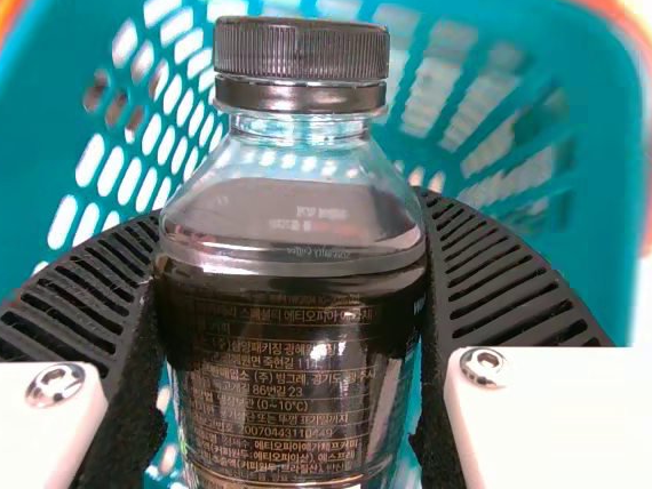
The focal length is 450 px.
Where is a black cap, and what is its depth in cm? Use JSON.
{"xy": [300, 49], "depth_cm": 8.6}
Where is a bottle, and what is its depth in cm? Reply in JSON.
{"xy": [289, 271], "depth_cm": 8.4}
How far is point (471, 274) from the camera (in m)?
0.095
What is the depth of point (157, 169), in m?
0.263
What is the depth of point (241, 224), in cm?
8.9
